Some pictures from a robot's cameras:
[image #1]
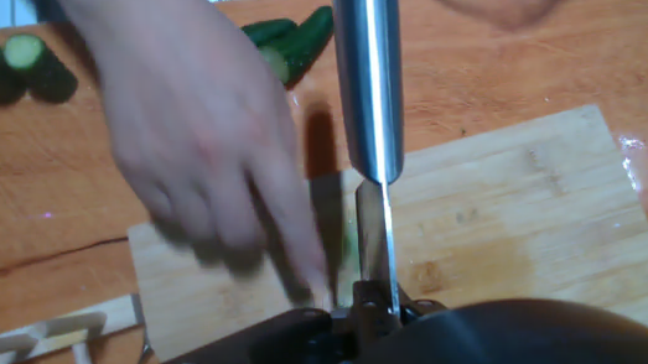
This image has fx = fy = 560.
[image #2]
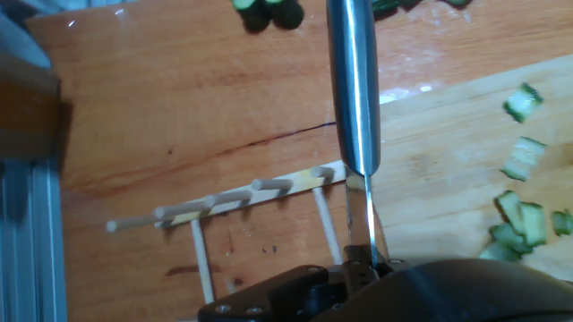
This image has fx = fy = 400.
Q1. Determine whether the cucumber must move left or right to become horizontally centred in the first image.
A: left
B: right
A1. B

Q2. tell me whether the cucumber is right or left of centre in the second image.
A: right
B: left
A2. A

